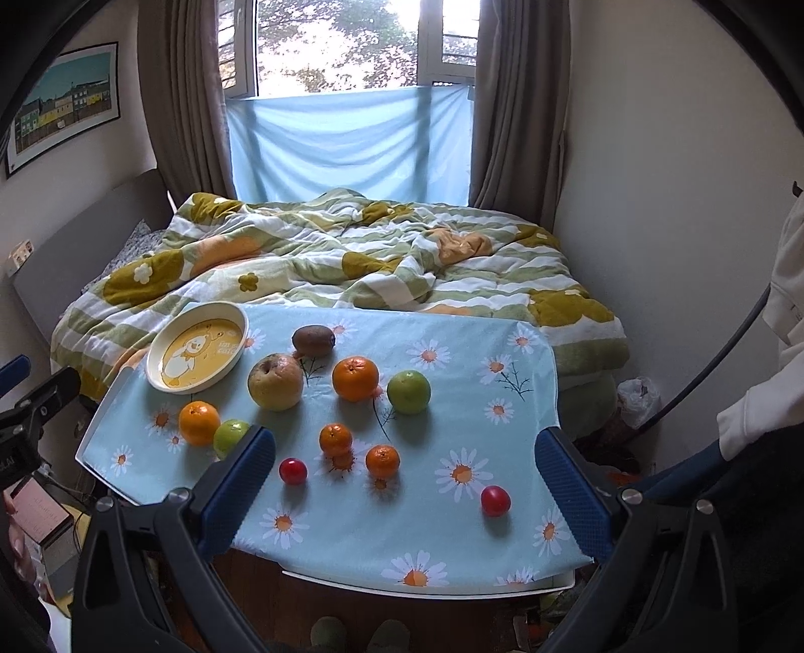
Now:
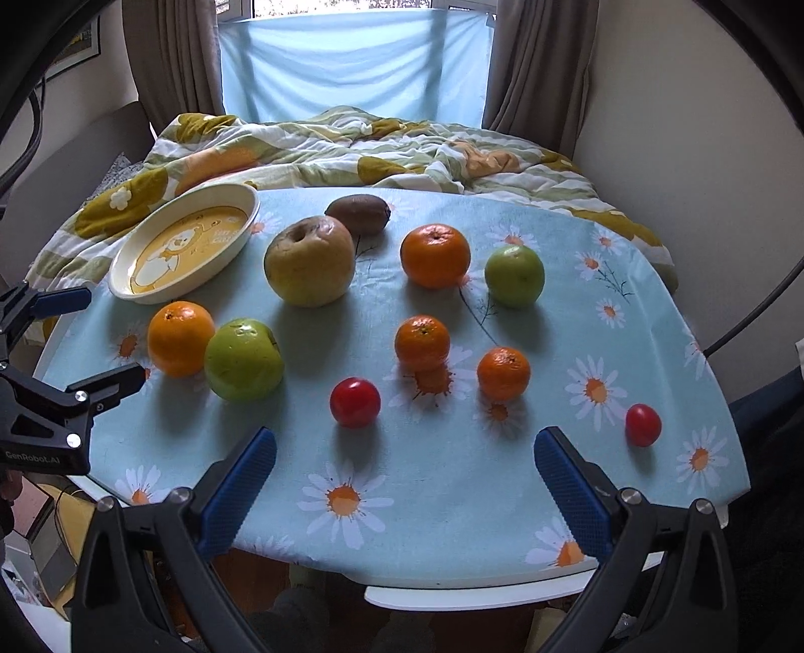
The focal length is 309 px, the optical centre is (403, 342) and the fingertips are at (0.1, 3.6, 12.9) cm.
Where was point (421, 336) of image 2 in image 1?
[330, 437]
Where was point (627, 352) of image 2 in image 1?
[504, 443]
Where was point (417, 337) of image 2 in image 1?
[328, 438]
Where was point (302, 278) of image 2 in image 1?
[268, 397]
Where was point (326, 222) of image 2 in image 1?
[282, 361]
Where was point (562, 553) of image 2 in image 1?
[407, 576]
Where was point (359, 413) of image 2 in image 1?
[294, 478]
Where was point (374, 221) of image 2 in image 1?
[323, 348]
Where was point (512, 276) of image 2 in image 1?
[400, 396]
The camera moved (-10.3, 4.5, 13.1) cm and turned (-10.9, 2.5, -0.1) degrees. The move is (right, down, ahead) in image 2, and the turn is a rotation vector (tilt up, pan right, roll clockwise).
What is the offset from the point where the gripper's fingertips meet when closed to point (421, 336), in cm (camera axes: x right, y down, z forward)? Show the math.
In image 1: (330, 437)
Lens distortion: small
With the camera's turn undone = (330, 437) rotated by (10.9, -2.5, 0.1) degrees = (319, 376)
Disparity in x = 319 - 421 = -102 px
Pixels from centre = 319 - 403 = -84 px
Depth = (focal length · move right - pixels from centre · move ahead) / disparity = (309 · (-10.3) - (-84) · 13.1) / (-102) = (-3182.7 - (-1100.4)) / (-102) = -2082.3 / (-102) = 20.4 cm
Right of the camera = (x - centre x) · depth / focal length = (421 - 403) · 20.4 / 309 = 1.2 cm
Down from the camera = (y - centre y) · depth / focal length = (336 - 342) · 20.4 / 309 = -0.4 cm
From the fingertips = (right, down, depth) - fingertips = (1.2, -0.4, 20.4) - (0.1, 3.6, 12.9) = (1.1, -4.0, 7.5) cm
Between the fingers? no
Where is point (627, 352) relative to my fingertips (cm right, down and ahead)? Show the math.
In image 1: (504, 443)
Lens distortion: too large to triangulate
Depth by eye ≈ 23.3 cm
Right of the camera ≈ 20.9 cm
Down from the camera ≈ 0.9 cm
From the fingertips = (right, down, depth) - fingertips = (20.9, 0.9, 23.3) - (0.1, 3.6, 12.9) = (20.8, -2.7, 10.4) cm
Between the fingers? no
